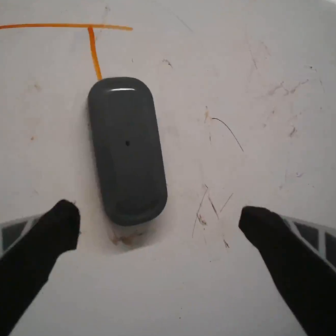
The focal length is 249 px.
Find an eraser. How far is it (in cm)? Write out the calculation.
Location: (127, 149)
Opposite edges: (115, 77), (138, 225)
Span in the image = sqrt((138 - 115)^2 + (225 - 77)^2) = 150 px
True span: about 12.6 cm
Depth = focal length * true span / span in the image = 249 * 12.6 / 150 = 20.9 cm
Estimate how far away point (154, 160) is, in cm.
21.5
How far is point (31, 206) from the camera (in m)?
0.190
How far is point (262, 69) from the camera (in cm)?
32.4
